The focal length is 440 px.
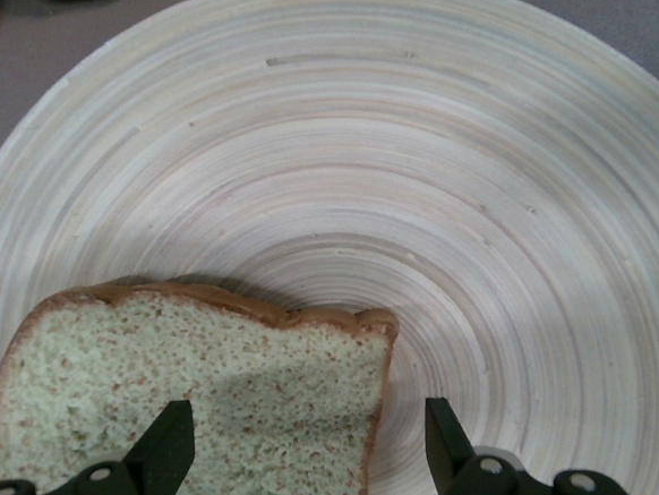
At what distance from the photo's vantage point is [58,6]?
7.30 inches

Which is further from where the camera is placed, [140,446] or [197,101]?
[197,101]

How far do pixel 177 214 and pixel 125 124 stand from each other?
0.121ft

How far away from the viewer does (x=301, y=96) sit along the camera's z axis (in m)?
0.155

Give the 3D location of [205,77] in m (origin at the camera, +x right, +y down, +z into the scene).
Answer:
(-0.043, -0.059, 0.154)

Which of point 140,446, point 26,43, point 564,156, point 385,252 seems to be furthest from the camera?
point 26,43

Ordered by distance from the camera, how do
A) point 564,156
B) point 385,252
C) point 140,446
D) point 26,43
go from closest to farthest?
1. point 140,446
2. point 564,156
3. point 385,252
4. point 26,43

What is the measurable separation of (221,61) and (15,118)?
113 mm

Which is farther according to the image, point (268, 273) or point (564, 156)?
point (268, 273)

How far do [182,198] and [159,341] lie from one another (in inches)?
2.12

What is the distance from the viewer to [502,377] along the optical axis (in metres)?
0.166

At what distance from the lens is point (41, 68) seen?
19.1cm

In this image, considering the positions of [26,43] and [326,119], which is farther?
[26,43]

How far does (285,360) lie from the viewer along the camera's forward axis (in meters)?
0.159

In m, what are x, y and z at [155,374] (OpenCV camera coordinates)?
(-0.064, 0.046, 0.161)

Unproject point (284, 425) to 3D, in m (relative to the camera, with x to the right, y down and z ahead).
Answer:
(-0.017, 0.066, 0.162)

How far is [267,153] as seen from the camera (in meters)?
0.163

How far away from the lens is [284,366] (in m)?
0.160

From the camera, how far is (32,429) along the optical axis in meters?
0.162

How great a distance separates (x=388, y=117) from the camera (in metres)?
0.151

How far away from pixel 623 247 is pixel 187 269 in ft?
0.522
